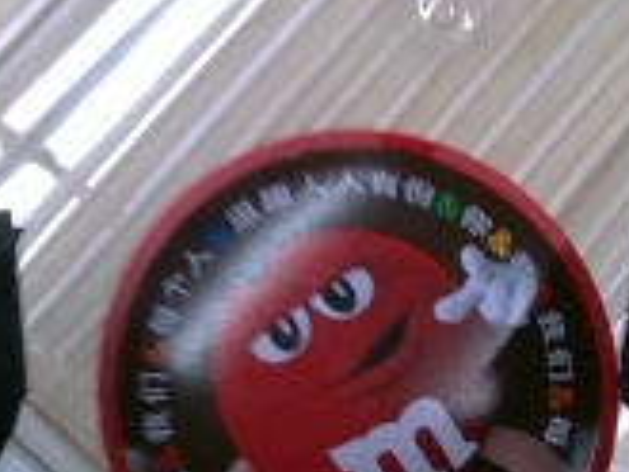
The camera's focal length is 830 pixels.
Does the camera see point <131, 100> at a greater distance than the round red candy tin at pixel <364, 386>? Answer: Yes
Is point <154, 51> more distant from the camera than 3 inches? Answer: Yes
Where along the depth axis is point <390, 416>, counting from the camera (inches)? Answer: 3.4
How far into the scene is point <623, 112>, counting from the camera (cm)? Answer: 19.5
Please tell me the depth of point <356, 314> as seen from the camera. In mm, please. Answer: 87
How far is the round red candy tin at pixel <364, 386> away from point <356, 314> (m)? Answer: 0.008
